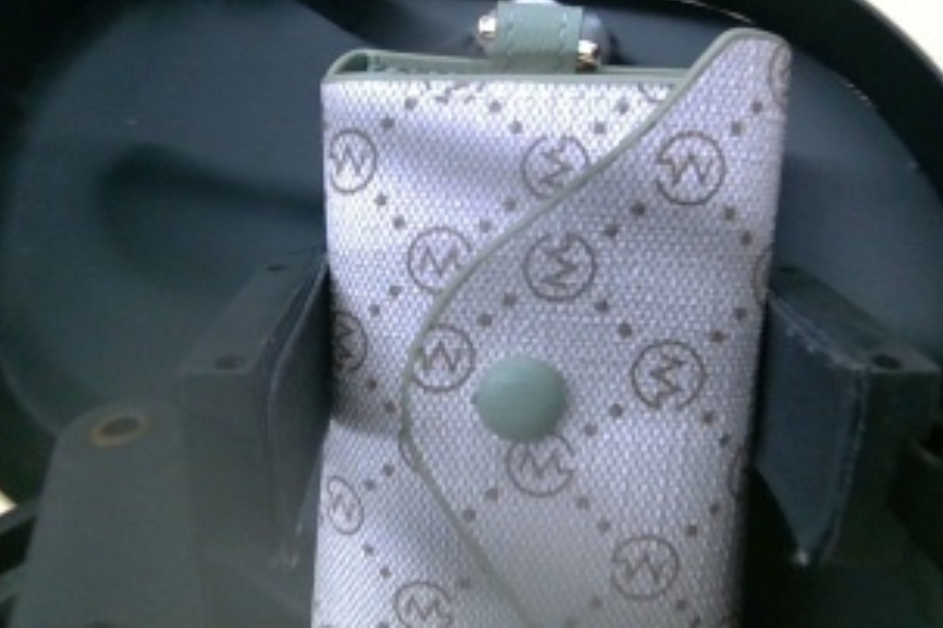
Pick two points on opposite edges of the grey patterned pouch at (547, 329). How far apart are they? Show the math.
Physical size ≈ 5.2 cm
Edges: (336, 326), (759, 333)
Apparent size = √((759 - 336)² + (333 - 326)²) = 423 px
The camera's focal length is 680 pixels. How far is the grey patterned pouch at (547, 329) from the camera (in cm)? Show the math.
Depth = focal length × physical size / apparent size = 680 × 5.2 / 423 = 8.4 cm
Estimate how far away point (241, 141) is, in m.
0.18
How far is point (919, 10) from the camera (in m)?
0.11
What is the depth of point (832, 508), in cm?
7.0
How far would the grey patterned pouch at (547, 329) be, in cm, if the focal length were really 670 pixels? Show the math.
Depth = focal length × physical size / apparent size = 670 × 5.2 / 423 = 8.2 cm
